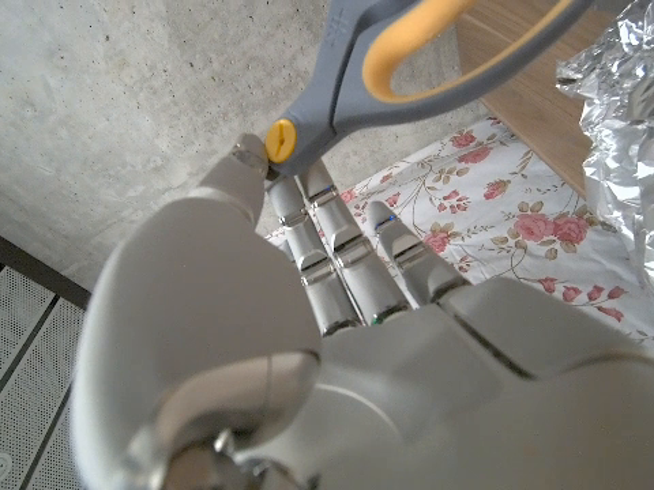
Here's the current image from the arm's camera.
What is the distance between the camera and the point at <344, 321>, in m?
0.11 m
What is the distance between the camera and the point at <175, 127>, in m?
0.82 m
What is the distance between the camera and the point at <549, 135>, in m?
0.54 m
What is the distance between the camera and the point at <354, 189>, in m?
0.89 m
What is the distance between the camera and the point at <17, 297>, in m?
0.97 m
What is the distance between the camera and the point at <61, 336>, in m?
1.05 m
